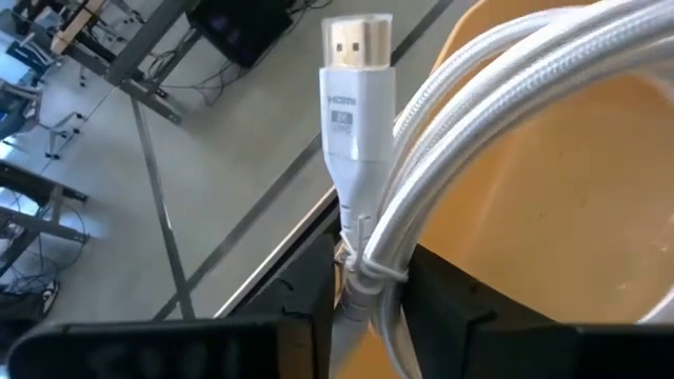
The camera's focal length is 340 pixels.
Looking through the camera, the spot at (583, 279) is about 6 inches away.
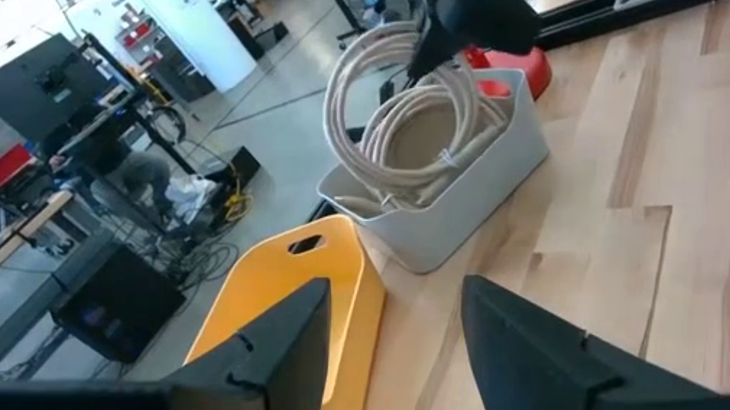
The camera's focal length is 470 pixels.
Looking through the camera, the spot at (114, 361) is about 99 inches away.
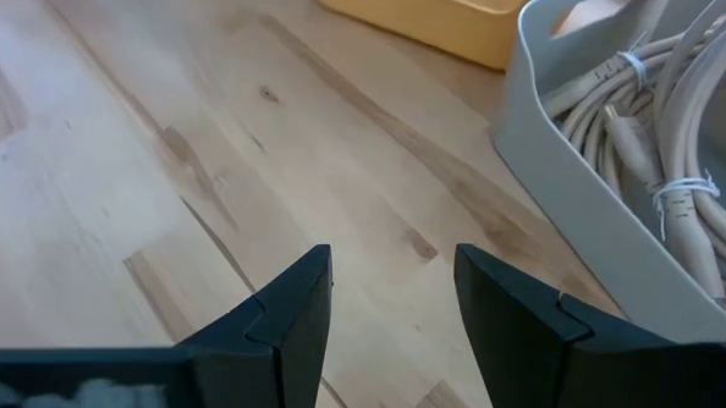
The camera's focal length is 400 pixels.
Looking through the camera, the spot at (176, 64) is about 11 inches away.
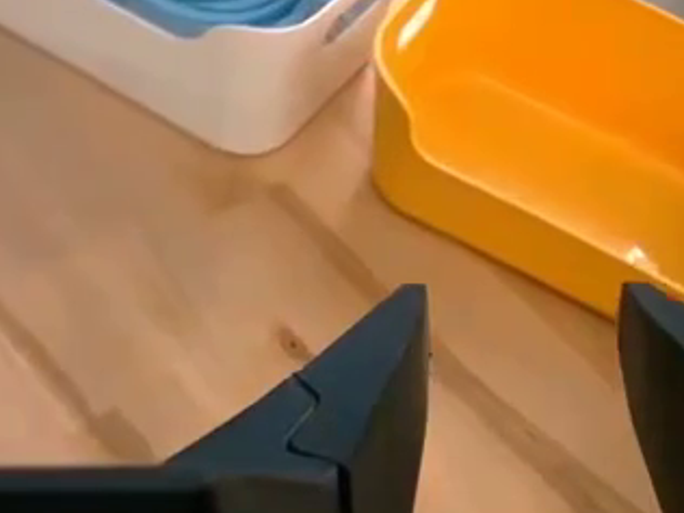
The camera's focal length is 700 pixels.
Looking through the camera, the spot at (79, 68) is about 14 inches away.
